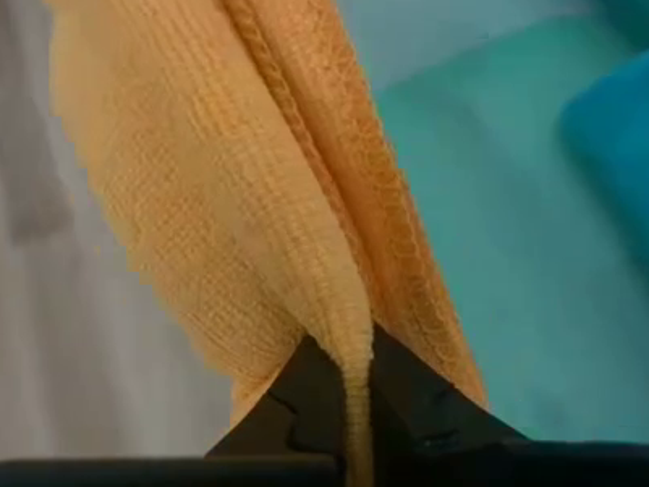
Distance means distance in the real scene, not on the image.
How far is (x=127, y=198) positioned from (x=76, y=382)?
6.58 inches

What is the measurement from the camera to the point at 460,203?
260 millimetres

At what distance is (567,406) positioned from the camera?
21.9cm

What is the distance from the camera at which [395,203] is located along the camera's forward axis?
0.107m

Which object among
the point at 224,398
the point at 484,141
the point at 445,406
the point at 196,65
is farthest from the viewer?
the point at 484,141

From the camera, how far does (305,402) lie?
7.1cm

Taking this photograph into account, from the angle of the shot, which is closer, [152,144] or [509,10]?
[152,144]

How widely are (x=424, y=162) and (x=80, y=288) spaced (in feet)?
0.613

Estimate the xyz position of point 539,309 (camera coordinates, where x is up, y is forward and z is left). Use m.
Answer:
(-0.029, 0.236, -0.093)

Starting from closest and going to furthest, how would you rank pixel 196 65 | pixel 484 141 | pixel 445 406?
pixel 445 406 → pixel 196 65 → pixel 484 141

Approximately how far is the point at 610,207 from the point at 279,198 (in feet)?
0.694

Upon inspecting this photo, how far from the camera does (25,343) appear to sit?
250 millimetres

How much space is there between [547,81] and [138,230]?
9.70 inches

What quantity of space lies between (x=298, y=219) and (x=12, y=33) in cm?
35.2

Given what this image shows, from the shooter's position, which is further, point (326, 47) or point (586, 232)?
point (586, 232)

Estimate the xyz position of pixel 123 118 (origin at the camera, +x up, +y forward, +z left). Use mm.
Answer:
(26, 106, 42)

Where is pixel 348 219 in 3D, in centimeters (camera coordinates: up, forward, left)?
(0.5, 10.4, -0.4)

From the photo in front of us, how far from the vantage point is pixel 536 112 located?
27.7 cm

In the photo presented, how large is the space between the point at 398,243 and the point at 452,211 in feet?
0.519

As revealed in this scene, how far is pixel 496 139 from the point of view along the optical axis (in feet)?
0.894

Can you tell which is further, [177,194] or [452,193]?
[452,193]

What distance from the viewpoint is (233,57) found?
0.317 feet

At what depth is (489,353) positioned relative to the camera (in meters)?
0.230
